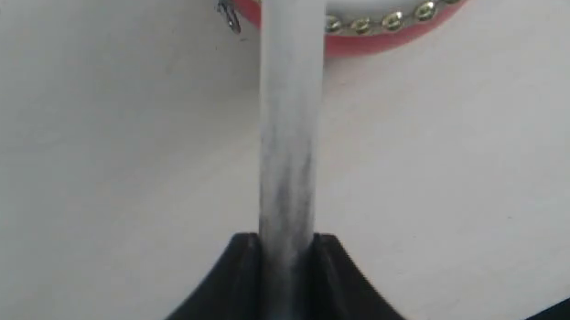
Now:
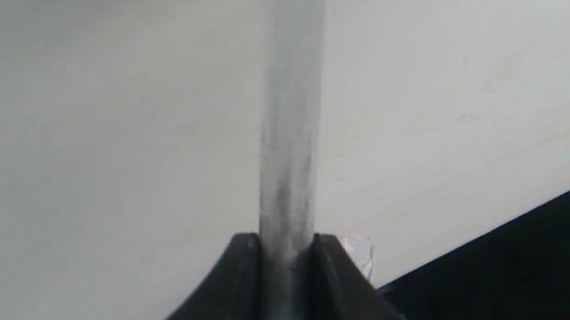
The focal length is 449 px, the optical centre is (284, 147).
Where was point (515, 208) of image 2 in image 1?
[562, 292]
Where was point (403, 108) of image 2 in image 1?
[455, 210]
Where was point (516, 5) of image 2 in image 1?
[553, 122]
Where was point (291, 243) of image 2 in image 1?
moved
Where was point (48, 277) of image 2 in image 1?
out of view
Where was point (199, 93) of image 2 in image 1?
hidden
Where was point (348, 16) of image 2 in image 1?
[403, 137]
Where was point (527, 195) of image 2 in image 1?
out of view
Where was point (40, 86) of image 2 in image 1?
[159, 203]
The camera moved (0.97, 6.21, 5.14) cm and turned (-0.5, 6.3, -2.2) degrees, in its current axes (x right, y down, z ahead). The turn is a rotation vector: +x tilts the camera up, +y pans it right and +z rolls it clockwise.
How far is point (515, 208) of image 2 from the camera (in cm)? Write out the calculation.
Same point in image 1: (562, 292)
Lens distortion: small
Without the rotation = (562, 292) rotated by (0.5, -6.3, 2.2) degrees = (492, 288)
Disparity in y = 288 − 208 = 80 px
Pixels from centre = 288 − 147 = 141 px
Depth = (focal length × move down − pixels from centre × move ahead) ÷ disparity = (449 × 6.21 − 141 × 5.14) ÷ 80 = (2788.29 − 724.74) ÷ 80 = 2063.55 ÷ 80 = 25.8 cm
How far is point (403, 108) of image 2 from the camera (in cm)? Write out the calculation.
Same point in image 1: (455, 210)
Lens distortion: small
Without the rotation = (455, 210) rotated by (0.5, -6.3, 2.2) degrees = (398, 209)
Disparity in y = 209 − 108 = 101 px
Pixels from centre = 209 − 147 = 62 px
Depth = (focal length × move down − pixels from centre × move ahead) ÷ disparity = (449 × 6.21 − 62 × 5.14) ÷ 101 = (2788.29 − 318.68) ÷ 101 = 2469.61 ÷ 101 = 24.5 cm
